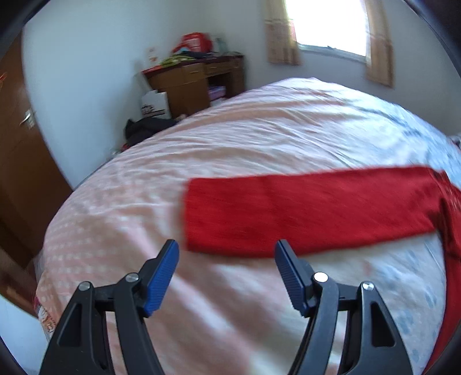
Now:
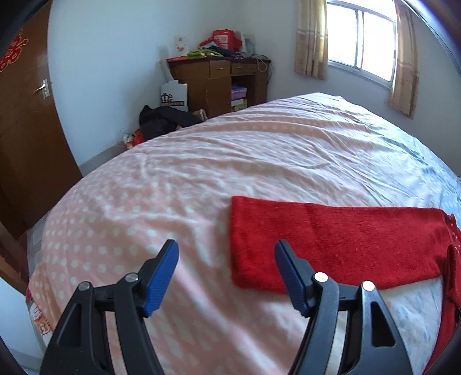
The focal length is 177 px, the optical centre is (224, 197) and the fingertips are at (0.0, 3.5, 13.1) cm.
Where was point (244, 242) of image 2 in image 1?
[195, 214]
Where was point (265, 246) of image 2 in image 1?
[216, 215]
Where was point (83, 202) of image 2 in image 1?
[73, 209]
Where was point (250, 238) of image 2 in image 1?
[201, 211]
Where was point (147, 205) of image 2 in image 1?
[121, 199]
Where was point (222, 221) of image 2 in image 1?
[180, 201]
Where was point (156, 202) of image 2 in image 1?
[128, 195]
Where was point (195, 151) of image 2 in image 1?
[163, 150]
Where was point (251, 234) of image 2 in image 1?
[202, 207]
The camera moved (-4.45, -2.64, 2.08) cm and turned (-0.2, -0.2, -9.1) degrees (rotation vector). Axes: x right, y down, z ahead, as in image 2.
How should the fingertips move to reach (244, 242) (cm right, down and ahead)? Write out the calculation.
Match in image 1: (195, 214)
Lens distortion: small
Corrected for the turn = (195, 214) rotated by (0.2, 0.2, 9.1) degrees = (193, 209)
Shift in x = 193 - 244 = -51 px
Pixels from centre = 193 - 224 = -31 px
Depth = (focal length * move right - pixels from centre * move ahead) / shift = (177 * (-4.45) - (-31) * 2.08) / (-51) = (-787.65 - (-64.48)) / (-51) = -723.17 / (-51) = 14.2 cm
Right of the camera = (x - centre x) * depth / focal length = (244 - 224) * 14.2 / 177 = 1.6 cm
Down from the camera = (y - centre y) * depth / focal length = (242 - 197) * 14.2 / 177 = 3.6 cm
Offset = (right, down, depth) - fingertips = (1.6, 3.6, 14.2) - (0.0, 3.5, 13.1) = (1.6, 0.1, 1.1) cm
Between the fingers? maybe
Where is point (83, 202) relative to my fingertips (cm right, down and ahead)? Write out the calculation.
Match in image 1: (73, 209)
Lens distortion: too large to triangulate
Depth by eye ≈ 17.6 cm
Right of the camera ≈ -18.5 cm
Down from the camera ≈ 0.7 cm
Offset = (right, down, depth) - fingertips = (-18.5, 0.7, 17.6) - (0.0, 3.5, 13.1) = (-18.5, -2.8, 4.5) cm
Between the fingers? no
